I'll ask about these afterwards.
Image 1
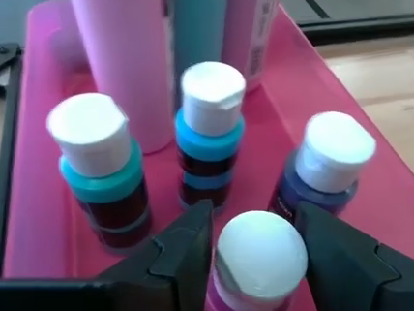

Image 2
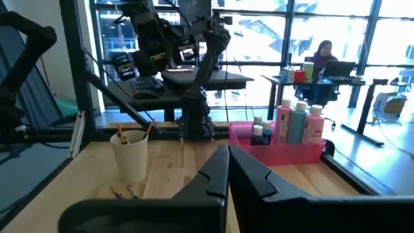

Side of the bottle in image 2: right.
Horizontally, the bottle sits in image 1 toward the right.
